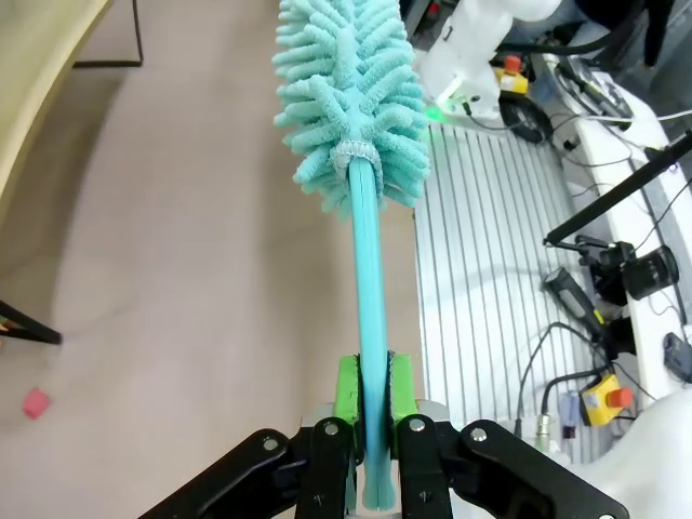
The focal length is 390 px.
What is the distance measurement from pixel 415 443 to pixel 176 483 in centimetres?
32.3

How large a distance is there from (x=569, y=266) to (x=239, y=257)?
2.175 ft

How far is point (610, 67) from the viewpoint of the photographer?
8.088ft

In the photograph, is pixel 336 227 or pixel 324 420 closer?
pixel 324 420

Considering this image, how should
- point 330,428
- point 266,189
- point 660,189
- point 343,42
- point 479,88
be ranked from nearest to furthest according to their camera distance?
1. point 330,428
2. point 343,42
3. point 266,189
4. point 479,88
5. point 660,189

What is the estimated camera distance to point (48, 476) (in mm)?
264

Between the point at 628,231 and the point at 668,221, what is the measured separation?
0.227 m

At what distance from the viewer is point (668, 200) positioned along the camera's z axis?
81.1 centimetres

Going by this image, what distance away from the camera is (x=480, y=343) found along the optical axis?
617 mm

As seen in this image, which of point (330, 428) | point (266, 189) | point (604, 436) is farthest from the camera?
point (604, 436)

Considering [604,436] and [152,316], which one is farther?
[604,436]

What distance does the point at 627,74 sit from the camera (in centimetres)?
231.5

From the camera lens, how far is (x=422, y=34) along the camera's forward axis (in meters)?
2.103

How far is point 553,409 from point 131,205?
2.355ft

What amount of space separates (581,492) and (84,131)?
0.569 meters

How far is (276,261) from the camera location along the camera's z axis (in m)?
0.420

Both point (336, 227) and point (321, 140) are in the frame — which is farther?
point (336, 227)

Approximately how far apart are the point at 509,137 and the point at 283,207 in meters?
0.645

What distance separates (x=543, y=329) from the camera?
2.179 feet

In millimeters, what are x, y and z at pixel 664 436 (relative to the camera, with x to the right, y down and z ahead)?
(278, 151, 243)

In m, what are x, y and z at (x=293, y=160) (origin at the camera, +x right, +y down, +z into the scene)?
(-0.072, -0.131, 0.474)

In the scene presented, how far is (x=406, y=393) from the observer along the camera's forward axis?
4.71 inches

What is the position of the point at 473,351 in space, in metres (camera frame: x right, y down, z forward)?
(0.198, 0.139, 0.607)
